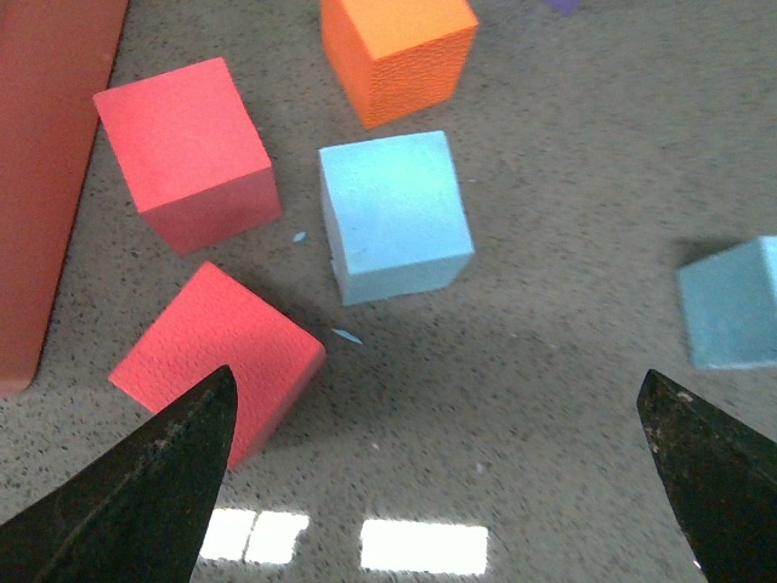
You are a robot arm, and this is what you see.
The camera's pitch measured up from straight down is 17°.
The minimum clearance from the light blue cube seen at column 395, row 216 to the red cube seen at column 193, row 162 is 2 cm.
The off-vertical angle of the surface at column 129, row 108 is 90°.
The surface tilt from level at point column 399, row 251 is 1°.
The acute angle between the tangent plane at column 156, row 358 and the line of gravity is 88°.
